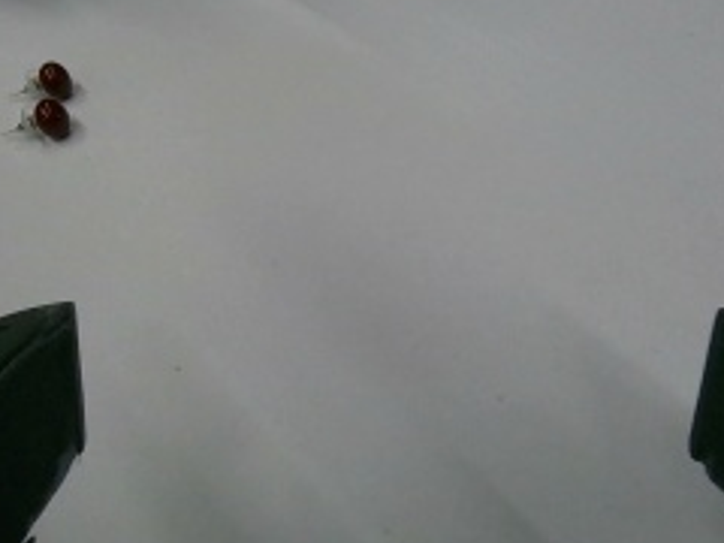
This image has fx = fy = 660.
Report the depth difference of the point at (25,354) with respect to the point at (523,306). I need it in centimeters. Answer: -8.6
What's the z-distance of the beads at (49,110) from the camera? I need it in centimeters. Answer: 18.4
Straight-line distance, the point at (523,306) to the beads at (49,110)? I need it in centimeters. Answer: 14.2
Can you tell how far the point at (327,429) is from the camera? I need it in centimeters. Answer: 13.6
